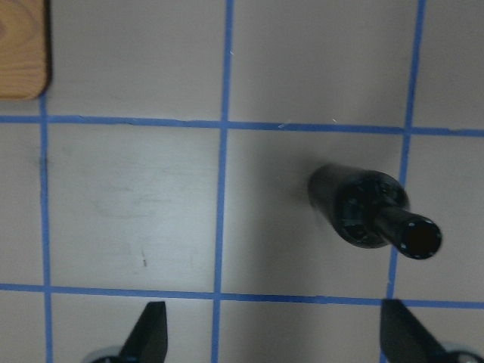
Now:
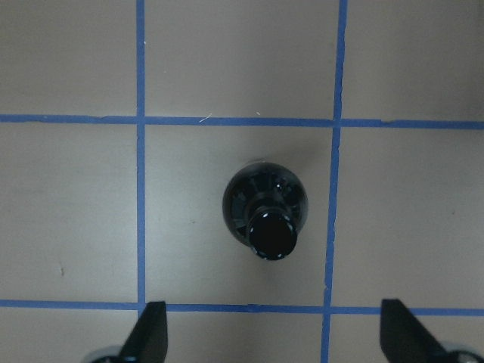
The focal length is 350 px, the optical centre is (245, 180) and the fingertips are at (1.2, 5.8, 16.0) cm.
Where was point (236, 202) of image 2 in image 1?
[346, 205]
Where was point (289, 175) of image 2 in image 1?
[390, 179]
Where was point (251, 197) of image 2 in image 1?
[364, 202]
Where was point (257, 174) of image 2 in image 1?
[362, 181]
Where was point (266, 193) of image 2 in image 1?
[379, 198]
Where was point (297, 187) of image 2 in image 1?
[401, 191]
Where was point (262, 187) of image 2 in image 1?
[371, 193]
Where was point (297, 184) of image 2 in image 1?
[400, 187]
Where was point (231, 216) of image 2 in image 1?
[339, 216]
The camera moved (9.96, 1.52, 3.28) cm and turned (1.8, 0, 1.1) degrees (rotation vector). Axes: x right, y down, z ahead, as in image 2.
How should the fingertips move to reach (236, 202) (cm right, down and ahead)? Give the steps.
Match in image 1: (346, 205)
Lens distortion: small
With the camera's turn undone = (346, 205) rotated by (-1.8, 0, -1.1) degrees = (347, 214)
Parallax in x = 347 - 236 = 111 px
Pixels from centre = 347 - 245 = 102 px
Depth = (focal length * move right - pixels from centre * move ahead) / parallax = (350 * 9.96 - 102 * 3.28) / 111 = (3486 - 334.56) / 111 = 3151.44 / 111 = 28.4 cm
Right of the camera = (x - centre x) * depth / focal length = (236 - 245) * 28.4 / 350 = -0.7 cm
Down from the camera = (y - centre y) * depth / focal length = (202 - 180) * 28.4 / 350 = 1.8 cm
From the fingertips = (right, down, depth) - fingertips = (-0.7, 1.8, 28.4) - (1.2, 5.8, 16.0) = (-1.9, -4.0, 12.4) cm
Between the fingers? no
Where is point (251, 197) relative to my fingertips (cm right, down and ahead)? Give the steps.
Match in image 1: (364, 202)
Lens distortion: small
With the camera's turn undone = (364, 202) rotated by (-1.8, 0, -1.1) degrees = (365, 211)
Parallax in x = 365 - 251 = 114 px
Pixels from centre = 365 - 245 = 120 px
Depth = (focal length * move right - pixels from centre * move ahead) / parallax = (350 * 9.96 - 120 * 3.28) / 114 = (3486 - 393.6) / 114 = 3092.4 / 114 = 27.1 cm
Right of the camera = (x - centre x) * depth / focal length = (251 - 245) * 27.1 / 350 = 0.5 cm
Down from the camera = (y - centre y) * depth / focal length = (197 - 180) * 27.1 / 350 = 1.3 cm
From the fingertips = (right, down, depth) - fingertips = (0.5, 1.3, 27.1) - (1.2, 5.8, 16.0) = (-0.7, -4.5, 11.1) cm
Between the fingers? no
